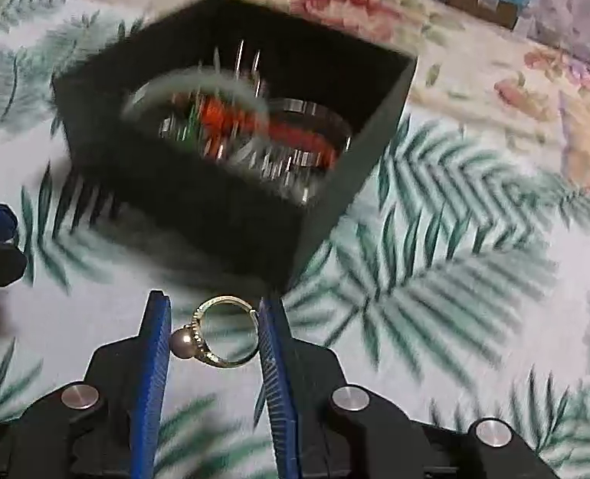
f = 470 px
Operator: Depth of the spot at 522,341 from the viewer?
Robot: about 7.6 in
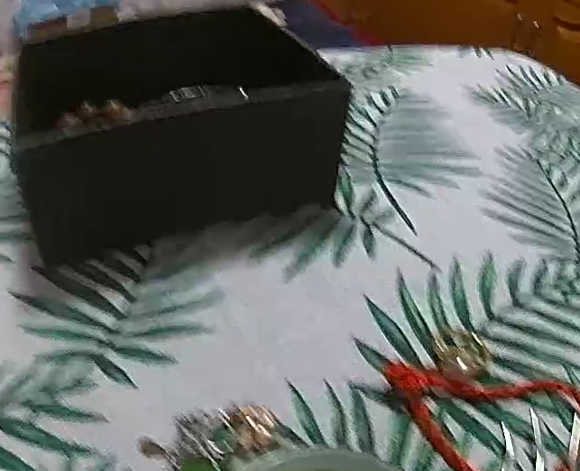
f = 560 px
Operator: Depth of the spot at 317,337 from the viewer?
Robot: about 7.3 in
